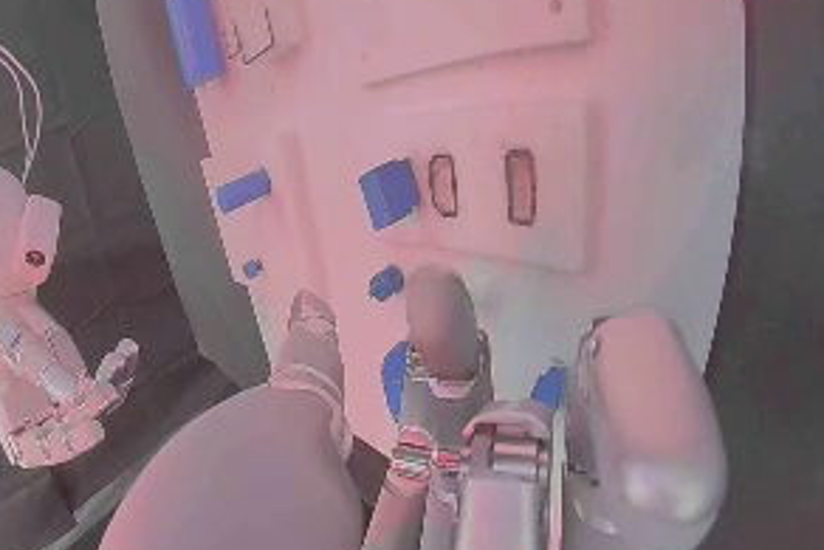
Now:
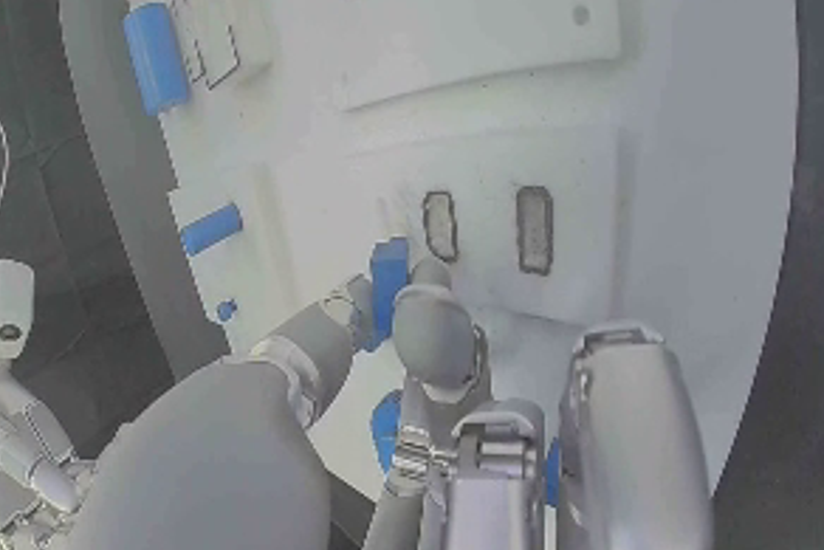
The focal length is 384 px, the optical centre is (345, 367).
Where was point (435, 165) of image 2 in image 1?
[440, 132]
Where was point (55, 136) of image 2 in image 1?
[86, 109]
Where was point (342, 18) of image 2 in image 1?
[364, 5]
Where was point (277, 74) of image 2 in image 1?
[307, 53]
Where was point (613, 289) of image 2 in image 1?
[587, 237]
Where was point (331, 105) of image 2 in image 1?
[353, 81]
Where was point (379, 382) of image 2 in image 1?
[389, 330]
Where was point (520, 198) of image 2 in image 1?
[509, 160]
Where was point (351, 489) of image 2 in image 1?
[362, 442]
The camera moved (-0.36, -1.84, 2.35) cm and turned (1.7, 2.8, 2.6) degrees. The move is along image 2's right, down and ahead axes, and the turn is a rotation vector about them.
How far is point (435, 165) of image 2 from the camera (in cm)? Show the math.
Match in image 1: (440, 132)
Lens distortion: too large to triangulate
Estimated depth ~ 13.0 cm
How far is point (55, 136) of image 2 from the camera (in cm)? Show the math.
Match in image 1: (86, 109)
Lens distortion: too large to triangulate
Estimated depth ~ 77.1 cm
